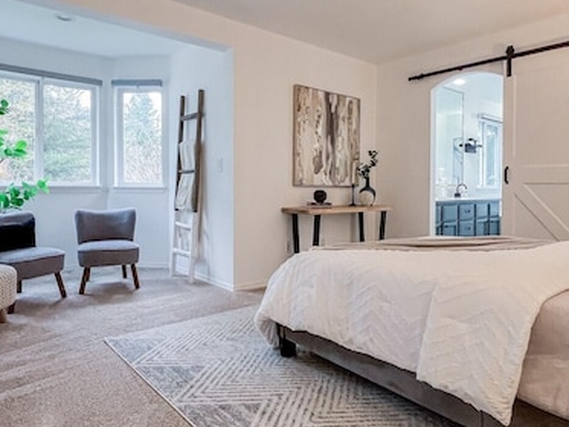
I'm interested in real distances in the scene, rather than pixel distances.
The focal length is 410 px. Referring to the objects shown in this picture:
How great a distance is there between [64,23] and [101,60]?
1.09 metres

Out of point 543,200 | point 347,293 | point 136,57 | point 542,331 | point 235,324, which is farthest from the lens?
point 136,57

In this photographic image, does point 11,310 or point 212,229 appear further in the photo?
point 212,229

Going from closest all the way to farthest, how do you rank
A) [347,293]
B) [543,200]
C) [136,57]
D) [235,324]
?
[347,293], [235,324], [543,200], [136,57]

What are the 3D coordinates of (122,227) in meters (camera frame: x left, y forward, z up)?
(1.68, 4.12, -0.15)

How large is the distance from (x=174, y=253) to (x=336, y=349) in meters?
2.78

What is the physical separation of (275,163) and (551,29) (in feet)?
8.93

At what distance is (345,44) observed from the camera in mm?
4474

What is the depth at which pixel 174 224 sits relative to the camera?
4.54 meters

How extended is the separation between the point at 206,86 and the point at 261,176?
111 cm

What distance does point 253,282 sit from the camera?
404 centimetres

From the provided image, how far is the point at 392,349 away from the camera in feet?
5.66

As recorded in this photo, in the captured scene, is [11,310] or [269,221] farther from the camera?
[269,221]

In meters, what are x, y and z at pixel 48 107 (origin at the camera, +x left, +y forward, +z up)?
(2.81, 4.63, 1.26)

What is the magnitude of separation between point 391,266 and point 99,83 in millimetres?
4504

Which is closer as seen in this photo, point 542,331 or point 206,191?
point 542,331

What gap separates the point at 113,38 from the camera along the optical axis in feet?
14.0

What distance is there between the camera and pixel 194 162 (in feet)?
13.9

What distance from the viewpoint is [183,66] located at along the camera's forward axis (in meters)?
4.56

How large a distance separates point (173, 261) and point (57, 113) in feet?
7.48

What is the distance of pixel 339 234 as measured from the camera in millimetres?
4897

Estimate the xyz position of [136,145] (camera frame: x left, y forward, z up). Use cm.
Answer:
(190, 508, 86)

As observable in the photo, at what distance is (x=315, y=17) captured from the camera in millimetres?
3720
